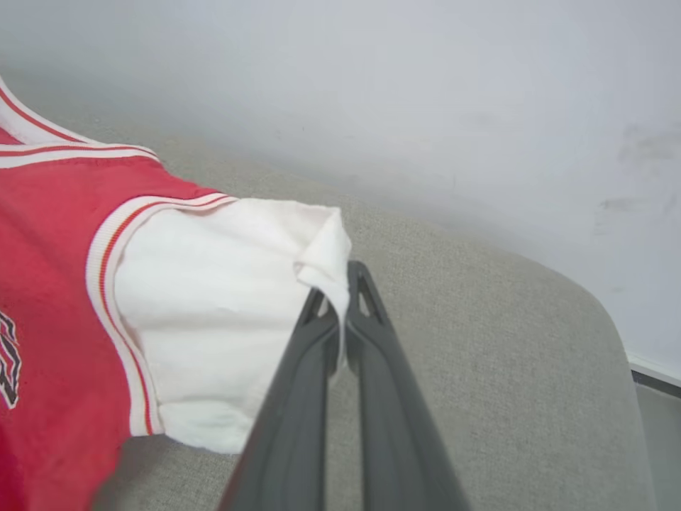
How far does pixel column 677, row 475 lie from the point of view of this shot? Tell me briefly.

Pixel column 677, row 475 appears at a camera distance of 609 millimeters.

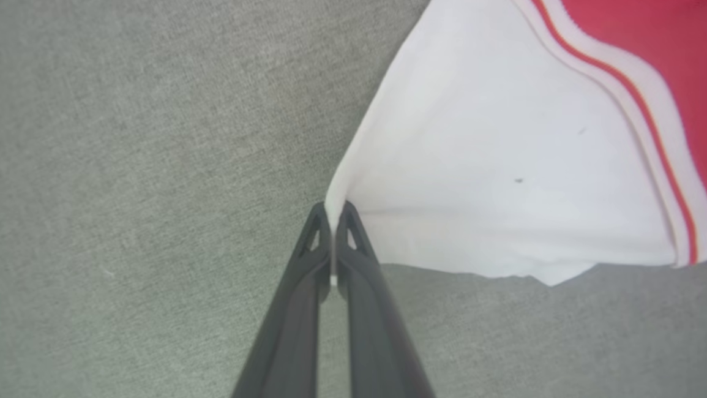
How far does the white sleeve seen at column 505, row 180 lie from the point of view of this shot? Tell me briefly.

The white sleeve seen at column 505, row 180 appears at a camera distance of 128 millimeters.

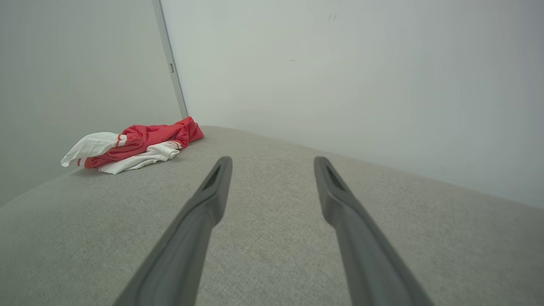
How far does pixel column 270, row 236 lie from the point of view of this shot? Tell me briefly.

Pixel column 270, row 236 appears at a camera distance of 222 millimeters.

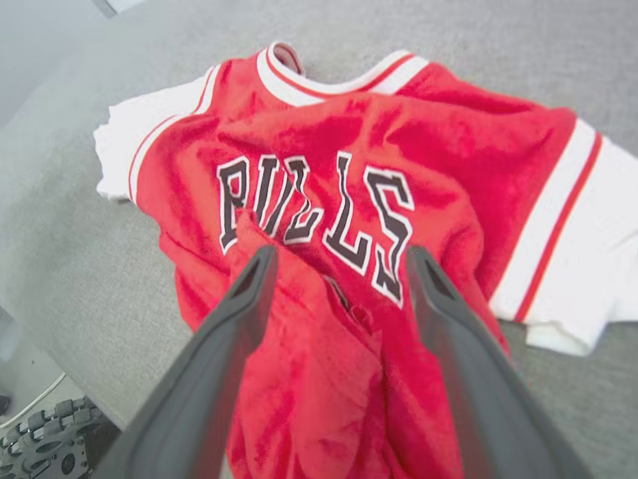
How far does the garment seen at column 326, row 132 lie from the point of view of this shot? Tell me briefly.

The garment seen at column 326, row 132 appears at a camera distance of 173 millimeters.

